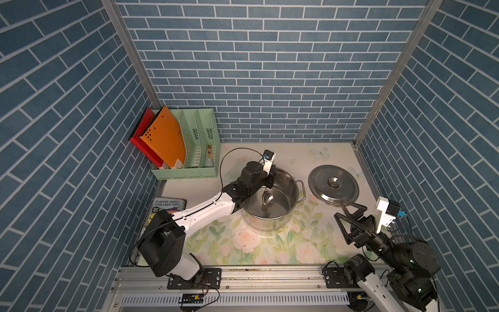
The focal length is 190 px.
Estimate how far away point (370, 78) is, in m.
0.948
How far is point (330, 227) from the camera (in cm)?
88.7
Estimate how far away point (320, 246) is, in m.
0.836
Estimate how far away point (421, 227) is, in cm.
78.3
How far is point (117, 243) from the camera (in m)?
0.753
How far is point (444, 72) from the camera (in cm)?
68.6
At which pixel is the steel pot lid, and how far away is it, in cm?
(333, 185), 100.8 cm
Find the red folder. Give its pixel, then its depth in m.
(135, 138), 0.840 m
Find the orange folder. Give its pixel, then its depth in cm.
(165, 135), 102.6 cm
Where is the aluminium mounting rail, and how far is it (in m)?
(298, 289), 0.733 m
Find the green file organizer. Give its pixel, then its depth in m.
(200, 131), 1.114 m
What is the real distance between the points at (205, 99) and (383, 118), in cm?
95.9
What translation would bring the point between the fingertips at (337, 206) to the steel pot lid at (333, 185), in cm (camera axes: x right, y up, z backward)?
16.4, -0.3, -45.4
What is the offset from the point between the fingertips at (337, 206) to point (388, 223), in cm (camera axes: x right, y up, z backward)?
11.2, -3.1, 5.3
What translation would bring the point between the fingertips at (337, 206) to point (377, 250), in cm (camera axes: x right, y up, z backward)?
8.4, -10.3, 5.1
